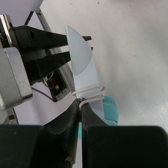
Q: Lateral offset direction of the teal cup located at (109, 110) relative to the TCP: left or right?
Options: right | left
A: right
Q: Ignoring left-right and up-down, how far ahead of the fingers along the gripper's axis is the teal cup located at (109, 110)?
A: 1.6 cm
